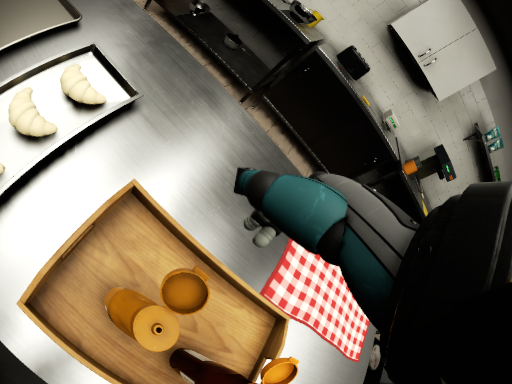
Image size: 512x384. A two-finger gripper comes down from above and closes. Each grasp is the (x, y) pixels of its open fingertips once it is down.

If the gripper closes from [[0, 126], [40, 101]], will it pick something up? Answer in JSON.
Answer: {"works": true}

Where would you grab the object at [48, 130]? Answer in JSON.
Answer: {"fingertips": [[6, 130], [41, 107]]}

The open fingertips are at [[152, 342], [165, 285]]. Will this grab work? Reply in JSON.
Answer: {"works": false, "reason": "too_narrow"}

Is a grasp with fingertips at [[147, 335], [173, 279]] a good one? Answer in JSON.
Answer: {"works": false, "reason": "too_narrow"}

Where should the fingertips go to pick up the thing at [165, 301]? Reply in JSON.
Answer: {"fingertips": [[135, 287], [189, 325]]}

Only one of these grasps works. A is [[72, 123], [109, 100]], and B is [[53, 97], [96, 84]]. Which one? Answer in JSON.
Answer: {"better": "B", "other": "slips"}

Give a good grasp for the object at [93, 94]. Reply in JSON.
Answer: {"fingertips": [[55, 95], [93, 82]]}

